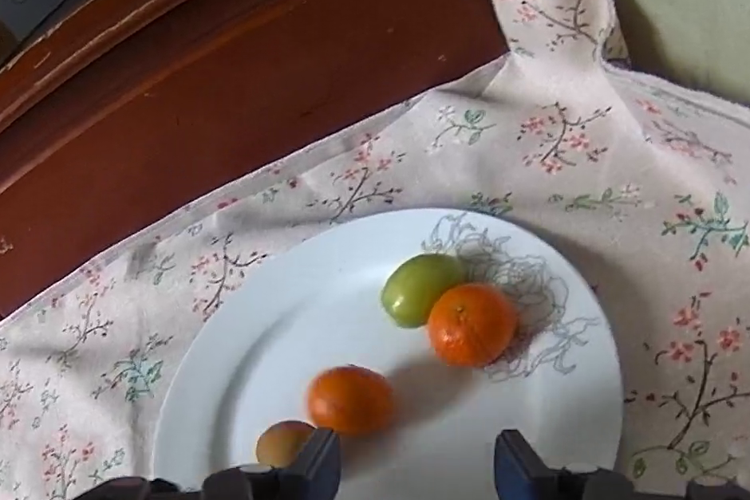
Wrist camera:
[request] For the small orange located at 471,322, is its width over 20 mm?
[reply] yes
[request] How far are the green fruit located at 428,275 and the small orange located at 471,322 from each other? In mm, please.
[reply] Around 33 mm.
